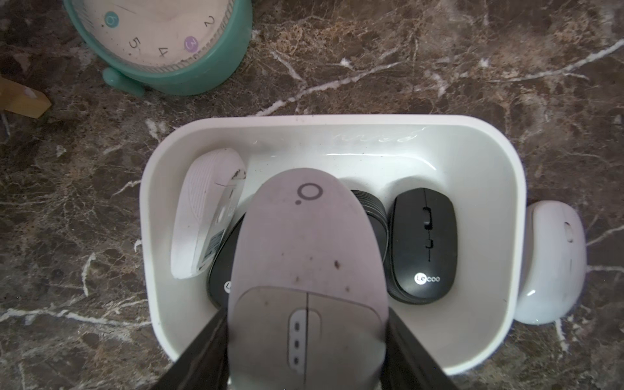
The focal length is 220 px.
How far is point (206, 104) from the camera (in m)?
0.191
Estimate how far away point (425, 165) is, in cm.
19.7
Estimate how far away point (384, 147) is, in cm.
18.8
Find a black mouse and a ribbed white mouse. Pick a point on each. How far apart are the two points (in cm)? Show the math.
Black mouse: at (421, 267), depth ≈ 18.0 cm
Ribbed white mouse: at (555, 252), depth ≈ 18.6 cm
Offset in the image plane ≈ 11.9 cm
Depth offset = 18.6 - 18.0 = 0.6 cm
Total distance = √(offset in the image plane² + depth offset²) = √(11.9² + 0.6²) = 11.9 cm
